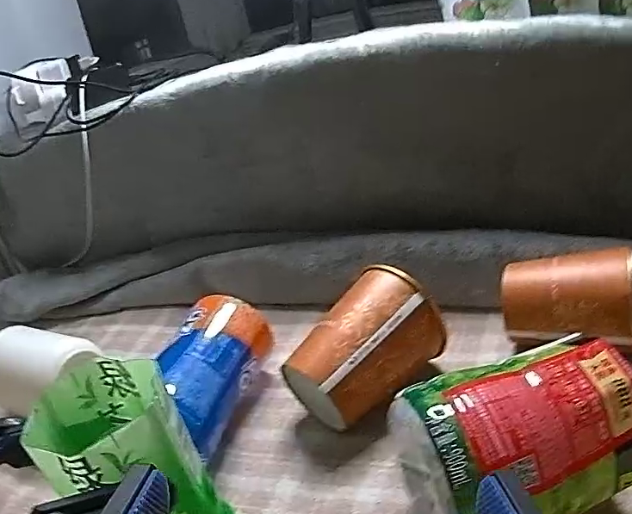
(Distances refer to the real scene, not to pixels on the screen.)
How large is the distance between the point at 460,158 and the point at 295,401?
0.207m

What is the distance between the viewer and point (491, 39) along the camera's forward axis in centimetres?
32.8

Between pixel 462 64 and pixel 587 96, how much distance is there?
3.47 inches

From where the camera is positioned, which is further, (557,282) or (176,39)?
(176,39)

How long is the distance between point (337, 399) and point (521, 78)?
0.796ft

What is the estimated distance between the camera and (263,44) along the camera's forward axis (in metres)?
1.158

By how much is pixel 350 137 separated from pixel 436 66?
85 millimetres

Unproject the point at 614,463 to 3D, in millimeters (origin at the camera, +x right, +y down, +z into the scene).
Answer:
(119, 77, 174)

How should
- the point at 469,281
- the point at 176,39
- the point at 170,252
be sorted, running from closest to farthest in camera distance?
the point at 469,281 < the point at 170,252 < the point at 176,39

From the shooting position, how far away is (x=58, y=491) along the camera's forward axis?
16.1 centimetres

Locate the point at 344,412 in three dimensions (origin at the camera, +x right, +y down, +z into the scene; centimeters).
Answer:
(1.6, 8.3, 27.7)

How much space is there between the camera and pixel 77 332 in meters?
0.489

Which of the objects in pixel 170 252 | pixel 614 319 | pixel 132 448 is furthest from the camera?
pixel 170 252

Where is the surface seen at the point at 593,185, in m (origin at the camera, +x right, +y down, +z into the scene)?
(0.197, -0.057, 0.344)

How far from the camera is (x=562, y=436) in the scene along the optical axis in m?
0.173

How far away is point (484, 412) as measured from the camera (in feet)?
0.587

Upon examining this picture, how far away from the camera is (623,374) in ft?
0.607

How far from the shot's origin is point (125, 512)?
86 millimetres

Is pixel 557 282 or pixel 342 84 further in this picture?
pixel 342 84

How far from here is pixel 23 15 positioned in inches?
25.39

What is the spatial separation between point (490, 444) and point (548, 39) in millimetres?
274

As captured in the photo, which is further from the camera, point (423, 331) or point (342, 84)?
point (342, 84)

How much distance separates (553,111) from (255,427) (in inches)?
11.42
